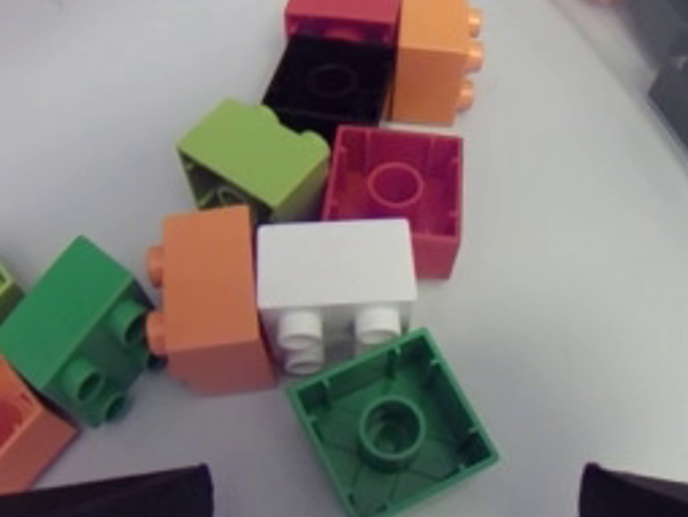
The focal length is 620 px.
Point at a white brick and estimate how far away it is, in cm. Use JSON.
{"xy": [334, 263], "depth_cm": 12.2}
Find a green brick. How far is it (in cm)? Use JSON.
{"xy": [383, 410], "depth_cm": 12.3}
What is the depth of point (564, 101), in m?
0.19
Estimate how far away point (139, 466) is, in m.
0.13
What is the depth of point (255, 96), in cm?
18.0
